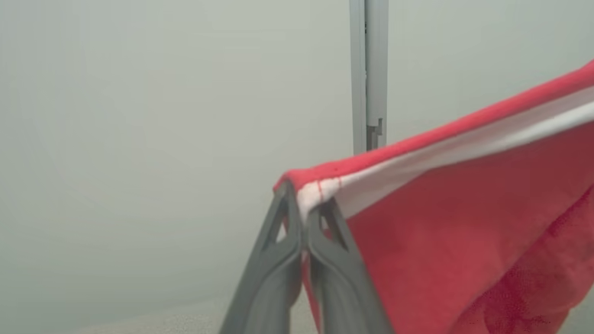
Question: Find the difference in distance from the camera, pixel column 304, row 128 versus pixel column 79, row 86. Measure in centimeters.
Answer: I'd say 11.6 cm.

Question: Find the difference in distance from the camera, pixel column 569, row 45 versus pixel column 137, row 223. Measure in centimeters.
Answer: I'd say 14.7 cm.

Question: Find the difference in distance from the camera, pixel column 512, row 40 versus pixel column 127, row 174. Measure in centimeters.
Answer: I'd say 13.4 cm.

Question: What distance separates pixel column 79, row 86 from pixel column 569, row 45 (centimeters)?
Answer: approx 95.7 cm

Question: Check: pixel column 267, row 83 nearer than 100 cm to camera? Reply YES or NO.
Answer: YES.

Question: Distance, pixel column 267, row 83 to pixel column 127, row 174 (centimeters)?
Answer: That's roughly 27.5 cm.

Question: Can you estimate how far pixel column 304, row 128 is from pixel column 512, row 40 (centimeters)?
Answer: approx 47.5 cm

